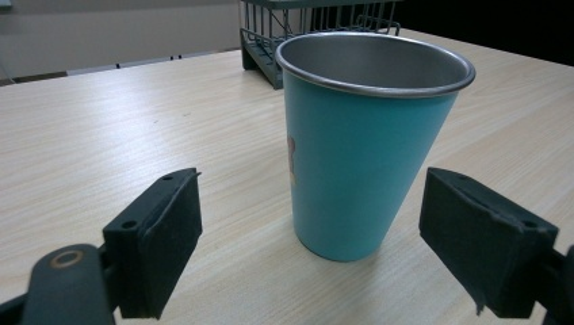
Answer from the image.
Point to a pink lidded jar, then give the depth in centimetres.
no pink lidded jar in view

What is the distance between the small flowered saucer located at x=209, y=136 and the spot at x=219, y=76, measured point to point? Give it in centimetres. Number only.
not found

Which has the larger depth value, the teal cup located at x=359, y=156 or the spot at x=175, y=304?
spot at x=175, y=304

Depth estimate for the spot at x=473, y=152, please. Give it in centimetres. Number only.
28

